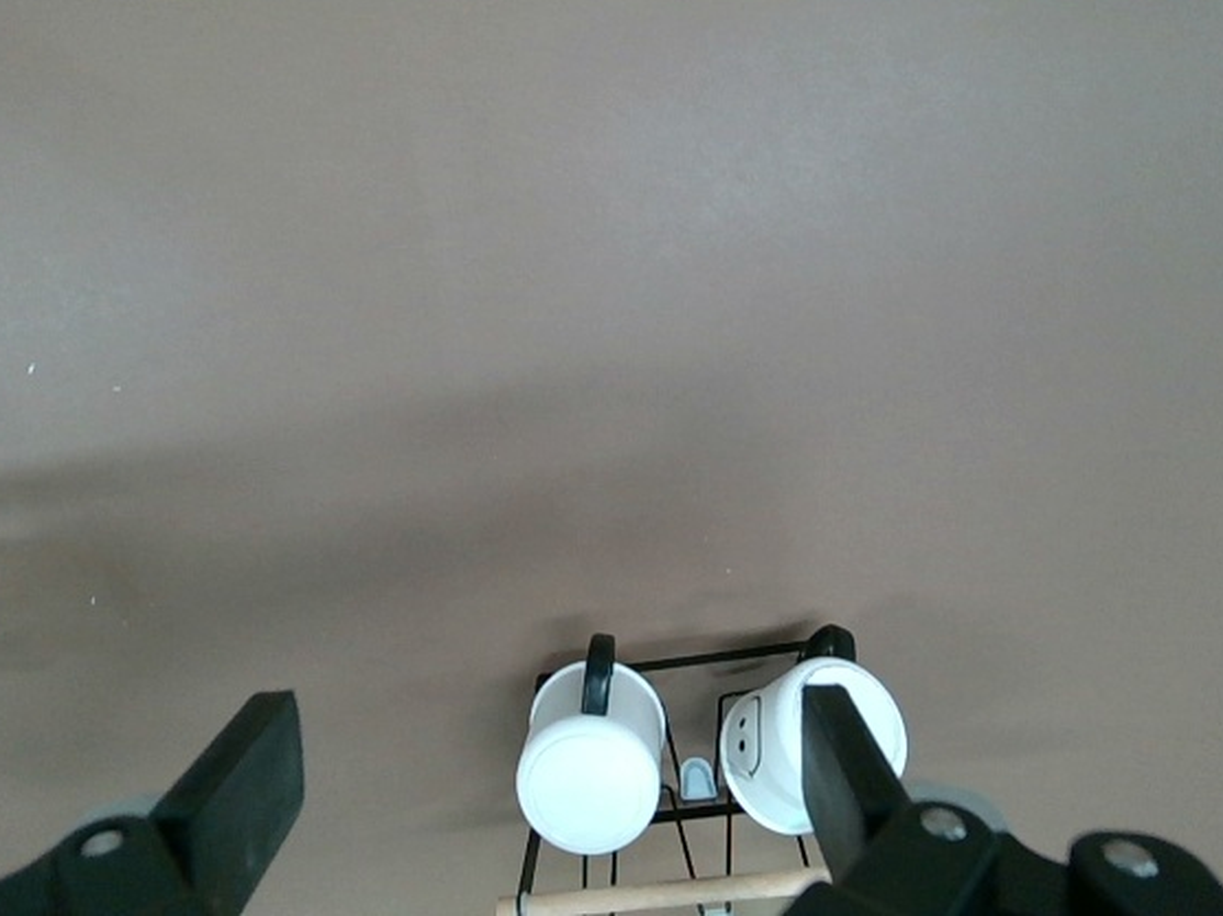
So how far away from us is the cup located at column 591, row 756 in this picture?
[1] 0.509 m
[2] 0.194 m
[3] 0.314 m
1
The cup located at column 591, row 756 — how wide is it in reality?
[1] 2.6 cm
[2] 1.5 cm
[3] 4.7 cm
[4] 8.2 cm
4
